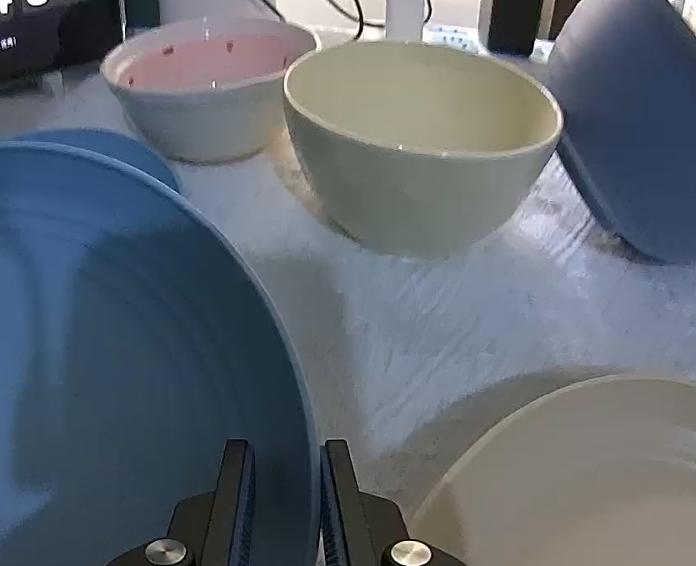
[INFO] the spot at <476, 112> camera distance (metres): 0.24
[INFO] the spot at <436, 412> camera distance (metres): 0.17
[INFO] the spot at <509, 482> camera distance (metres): 0.14
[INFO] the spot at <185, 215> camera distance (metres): 0.14
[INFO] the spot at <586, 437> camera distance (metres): 0.16
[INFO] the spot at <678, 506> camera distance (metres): 0.14
